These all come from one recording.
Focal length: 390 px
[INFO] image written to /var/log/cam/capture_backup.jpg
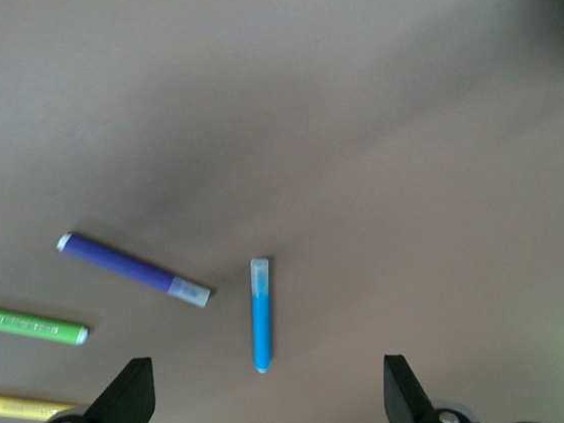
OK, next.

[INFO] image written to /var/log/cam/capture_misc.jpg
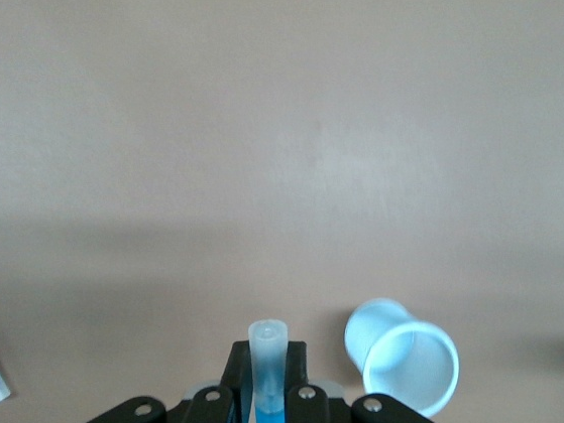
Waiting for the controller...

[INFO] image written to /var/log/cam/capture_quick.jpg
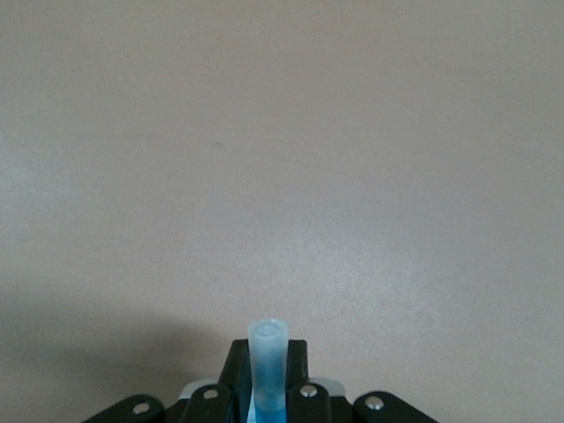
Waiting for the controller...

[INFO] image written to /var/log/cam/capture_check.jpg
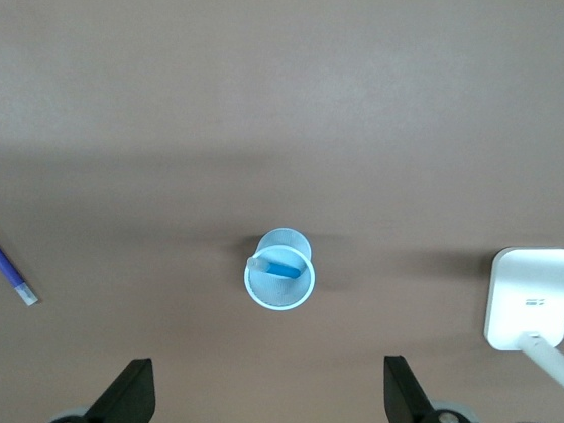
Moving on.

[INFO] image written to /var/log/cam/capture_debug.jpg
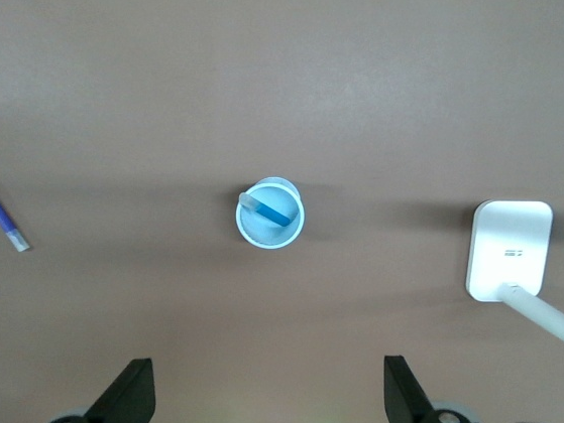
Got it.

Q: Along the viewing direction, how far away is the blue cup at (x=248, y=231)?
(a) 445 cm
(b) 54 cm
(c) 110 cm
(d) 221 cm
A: (b) 54 cm
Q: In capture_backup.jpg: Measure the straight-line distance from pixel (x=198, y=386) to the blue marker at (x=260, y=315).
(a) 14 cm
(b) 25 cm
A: (a) 14 cm
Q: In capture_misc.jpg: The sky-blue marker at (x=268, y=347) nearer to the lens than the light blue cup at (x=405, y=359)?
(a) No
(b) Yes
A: (b) Yes
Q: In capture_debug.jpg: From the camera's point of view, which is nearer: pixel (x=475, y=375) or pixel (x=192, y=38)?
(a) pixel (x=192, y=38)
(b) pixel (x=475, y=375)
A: (a) pixel (x=192, y=38)
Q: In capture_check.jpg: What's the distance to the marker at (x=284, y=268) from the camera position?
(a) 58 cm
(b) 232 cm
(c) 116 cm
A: (a) 58 cm
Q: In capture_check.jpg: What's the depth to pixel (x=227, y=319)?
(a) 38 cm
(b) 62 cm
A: (b) 62 cm
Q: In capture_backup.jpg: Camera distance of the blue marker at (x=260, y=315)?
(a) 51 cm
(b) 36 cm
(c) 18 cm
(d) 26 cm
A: (b) 36 cm
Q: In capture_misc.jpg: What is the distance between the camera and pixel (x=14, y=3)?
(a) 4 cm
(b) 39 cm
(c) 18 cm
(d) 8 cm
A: (b) 39 cm
